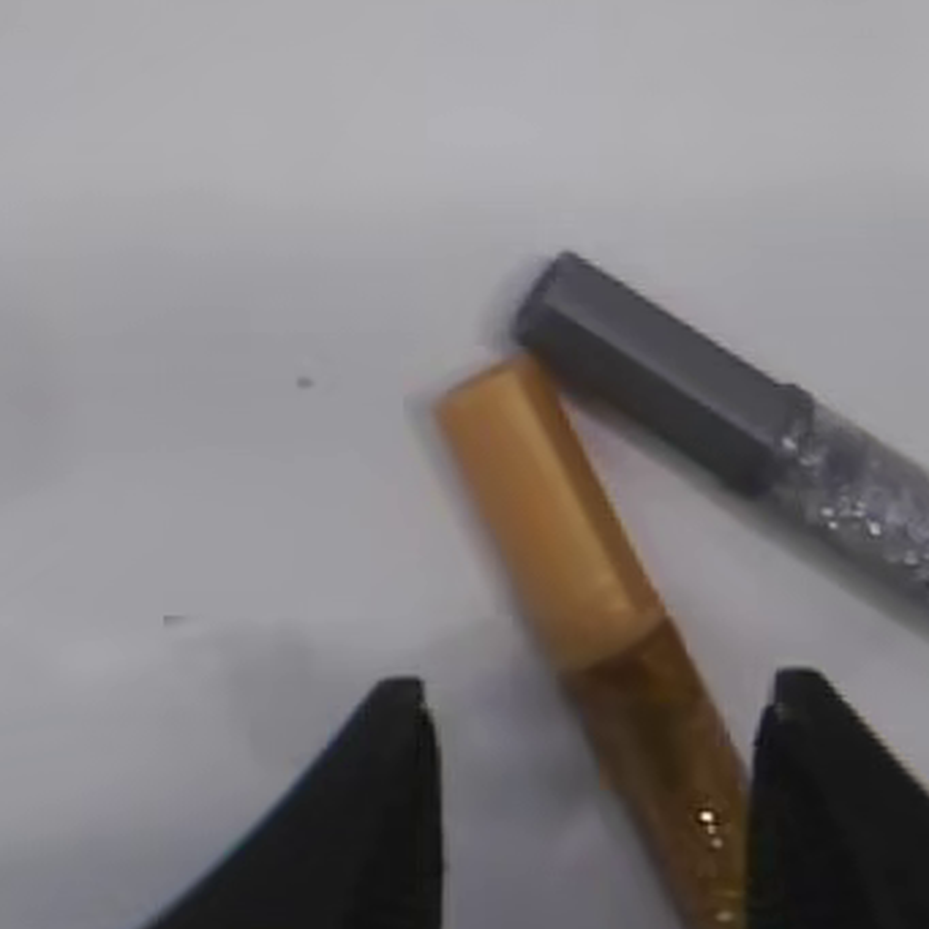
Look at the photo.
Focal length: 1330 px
**Question:** Measured only along the gripper's pointing direction, how far away from the fingertips is the gold glitter colored glue pen? I need it in millimetres.
**Answer:** 18

**Question:** Before approaching the gold glitter colored glue pen, how far must I move horizontally and vertically to be lined up? I need it in millimetres. Count right and up as positive.
**Answer:** (7, -16)

